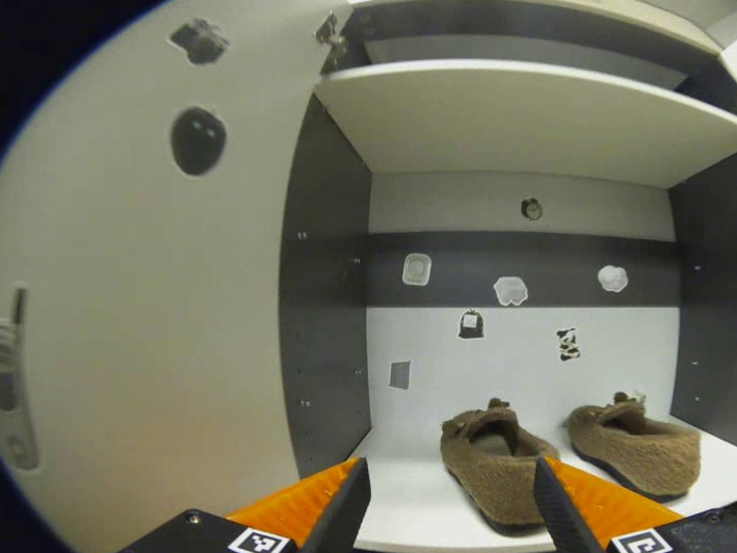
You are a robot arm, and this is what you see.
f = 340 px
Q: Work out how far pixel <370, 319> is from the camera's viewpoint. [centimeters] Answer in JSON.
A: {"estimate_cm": 47.4}
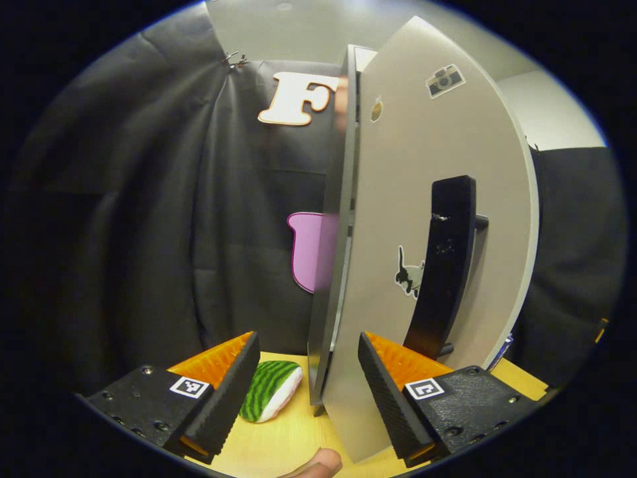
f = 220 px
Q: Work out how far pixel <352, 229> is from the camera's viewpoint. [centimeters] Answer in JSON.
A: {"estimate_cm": 30.7}
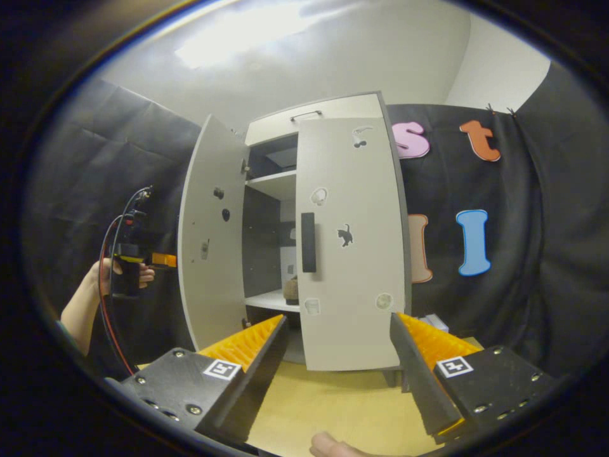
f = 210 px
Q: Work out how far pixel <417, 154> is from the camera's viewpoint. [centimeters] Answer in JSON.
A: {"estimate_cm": 74.9}
